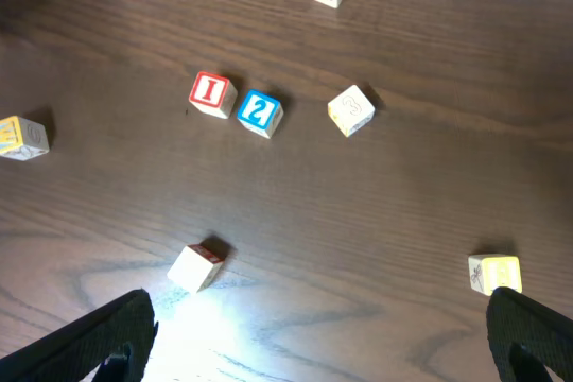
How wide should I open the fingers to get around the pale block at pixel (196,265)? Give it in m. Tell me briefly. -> Probably around 0.033 m.
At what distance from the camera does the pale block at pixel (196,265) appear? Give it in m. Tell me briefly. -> 0.291 m from the camera.
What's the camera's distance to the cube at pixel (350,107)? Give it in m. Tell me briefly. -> 0.302 m or so.
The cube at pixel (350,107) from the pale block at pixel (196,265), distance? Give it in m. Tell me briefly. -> It's about 0.190 m.
